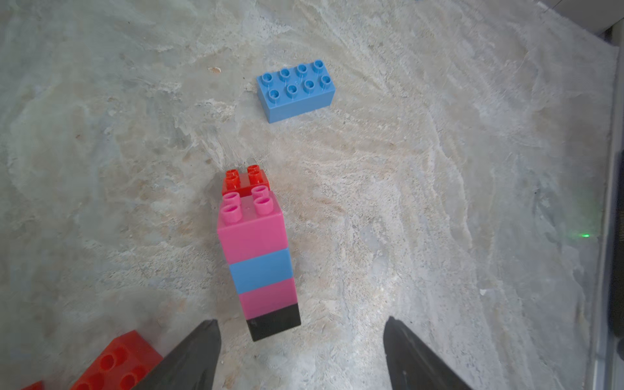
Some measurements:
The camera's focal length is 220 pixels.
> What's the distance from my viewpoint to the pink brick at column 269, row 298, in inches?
It's 4.7 in away.
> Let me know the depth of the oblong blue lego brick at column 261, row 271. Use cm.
It's roughly 11.2 cm from the lens.
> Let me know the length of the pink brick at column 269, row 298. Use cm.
Roughly 3.0 cm.
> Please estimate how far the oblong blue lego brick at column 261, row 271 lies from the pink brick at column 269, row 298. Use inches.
Around 0.7 in, point to point.
